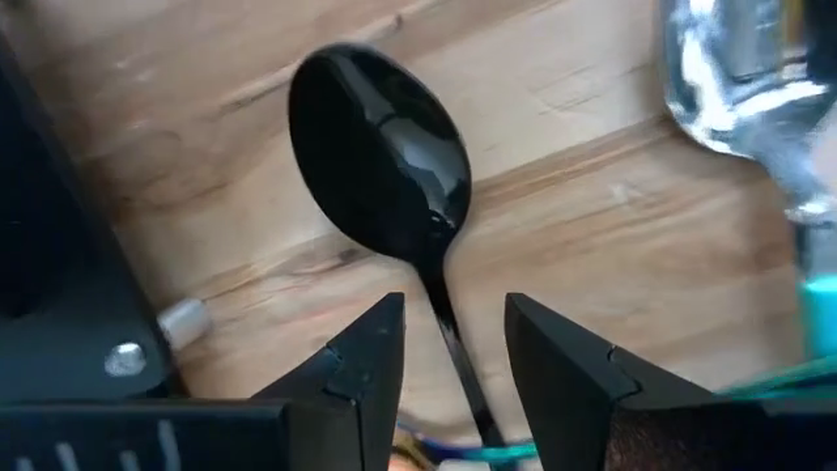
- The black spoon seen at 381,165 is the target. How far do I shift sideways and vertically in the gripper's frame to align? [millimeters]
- 20 mm left, then 36 mm up
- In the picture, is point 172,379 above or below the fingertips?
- Below
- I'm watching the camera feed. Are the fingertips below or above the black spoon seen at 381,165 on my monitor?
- Below
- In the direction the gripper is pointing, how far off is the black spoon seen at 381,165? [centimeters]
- About 1.0 cm
